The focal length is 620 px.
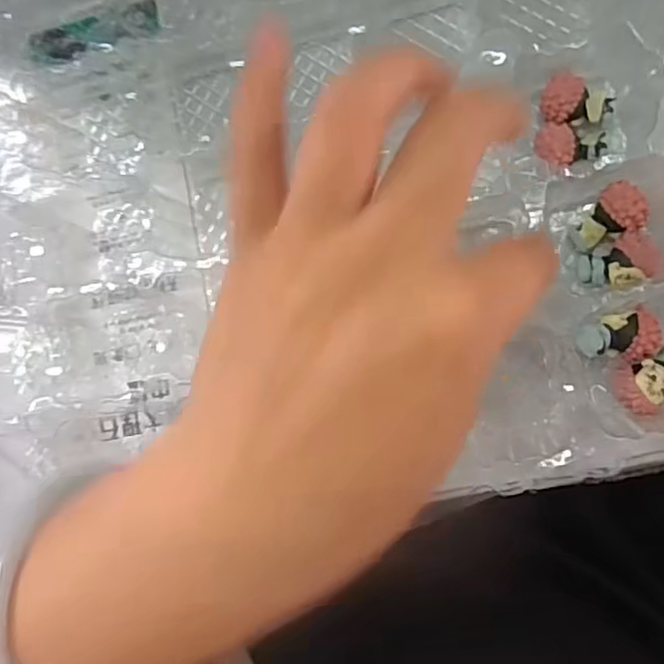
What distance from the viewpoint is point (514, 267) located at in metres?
0.138

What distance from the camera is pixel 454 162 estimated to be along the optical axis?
5.03 inches

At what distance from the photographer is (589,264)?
23.0 centimetres

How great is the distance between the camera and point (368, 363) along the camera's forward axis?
0.126m

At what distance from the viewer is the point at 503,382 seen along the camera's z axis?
248 mm

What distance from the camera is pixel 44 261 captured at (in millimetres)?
305

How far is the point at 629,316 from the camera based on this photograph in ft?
0.715

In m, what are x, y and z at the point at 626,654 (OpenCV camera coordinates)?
(0.159, 0.171, 0.332)

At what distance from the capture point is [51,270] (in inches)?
12.10

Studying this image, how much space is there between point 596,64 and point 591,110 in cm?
2.7

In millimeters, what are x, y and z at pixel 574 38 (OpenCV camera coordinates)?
(101, -122, 241)

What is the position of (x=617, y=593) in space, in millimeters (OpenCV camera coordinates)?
(169, 151, 361)

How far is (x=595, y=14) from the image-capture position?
0.240 metres
